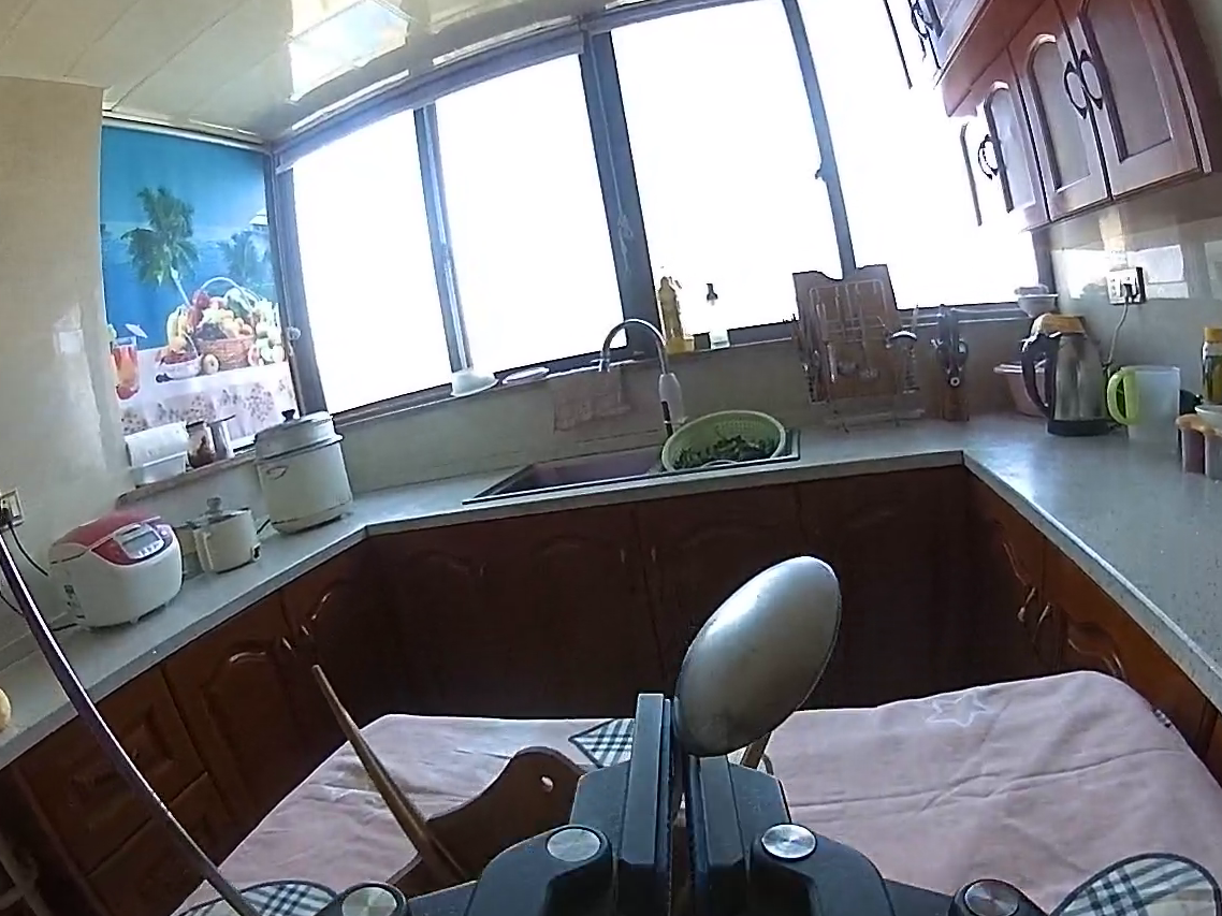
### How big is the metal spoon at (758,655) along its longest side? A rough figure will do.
Approximately 0.04 m

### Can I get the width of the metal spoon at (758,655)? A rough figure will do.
Approximately 0.02 m

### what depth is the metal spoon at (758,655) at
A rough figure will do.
Approximately 0.10 m

